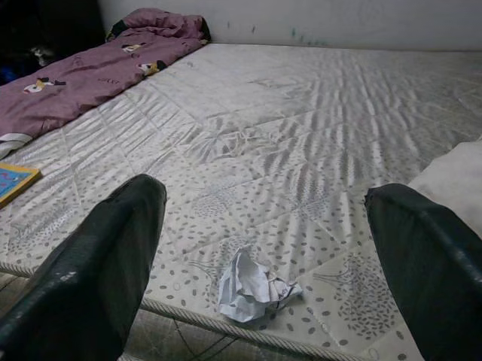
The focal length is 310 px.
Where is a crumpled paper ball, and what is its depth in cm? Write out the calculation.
Position in the image: (252, 287)
Opposite edges: (223, 272), (275, 310)
Span in the image = √((275 − 223)² + (310 − 272)²) = 64 px
Physical span ≈ 7.0 cm
Depth = focal length × physical span ÷ span in the image = 310 × 7.0 ÷ 64 = 33.9 cm
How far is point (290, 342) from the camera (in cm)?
30.0
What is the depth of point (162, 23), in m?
1.38
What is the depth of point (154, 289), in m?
0.36
